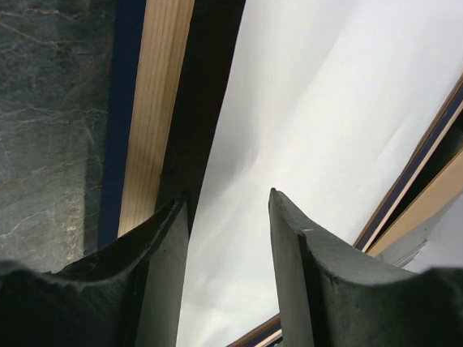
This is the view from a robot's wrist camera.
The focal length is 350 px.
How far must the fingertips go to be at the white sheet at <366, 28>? 12.1 centimetres in a straight line.
